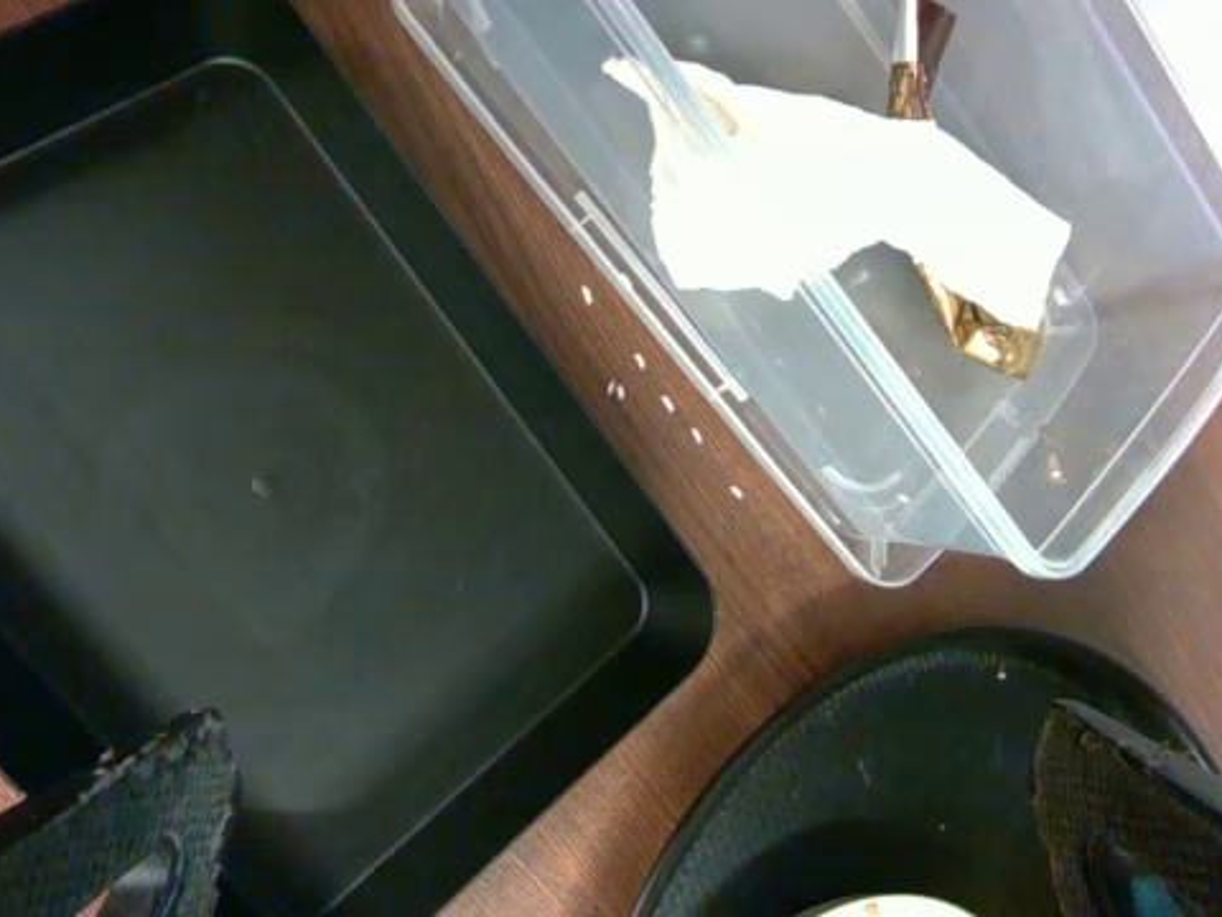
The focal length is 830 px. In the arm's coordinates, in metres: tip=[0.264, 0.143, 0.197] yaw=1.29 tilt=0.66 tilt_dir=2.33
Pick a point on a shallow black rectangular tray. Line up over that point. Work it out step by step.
Shallow black rectangular tray: at (227, 482)
Going straight down, the gripper lands at: (421, 610)
Gap right in the image: about -0.063 m
Gap up in the image: about 0.043 m
Image right, in the arm's axes = (cos(yaw), sin(yaw)) = (cos(1.29), sin(1.29)) = (0.277, 0.961)
Image up, in the arm's axes = (-sin(yaw), cos(yaw)) = (-0.961, 0.277)
Move = gap right * image right + gap up * image up = -0.063 * (0.277, 0.961) + 0.043 * (-0.961, 0.277) = (-0.059, -0.049) m
New position = tip + move = (0.264, 0.143) + (-0.059, -0.049) = (0.205, 0.094) m
Length of the move = sqrt((-0.059)^2 + (-0.049)^2) = 0.077 m
Lined up already (within 0.02 m)? 0.077 >= 0.02, so no
